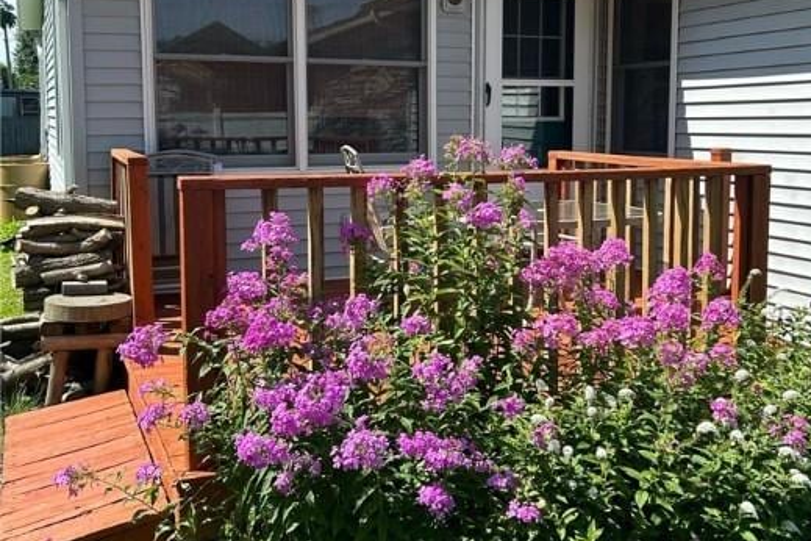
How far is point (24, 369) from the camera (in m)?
4.465
